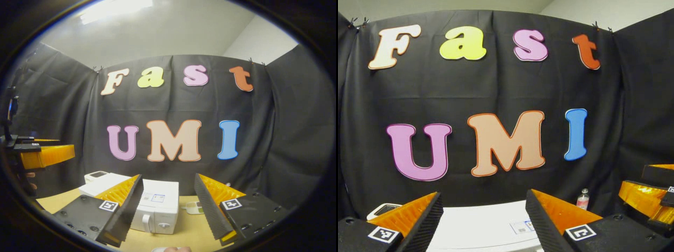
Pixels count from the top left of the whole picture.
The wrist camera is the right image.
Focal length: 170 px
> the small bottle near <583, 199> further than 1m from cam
nope
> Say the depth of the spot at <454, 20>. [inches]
The spot at <454, 20> sits about 29.4in away.
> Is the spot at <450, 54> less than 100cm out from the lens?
yep
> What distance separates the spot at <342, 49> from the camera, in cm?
48.9cm.
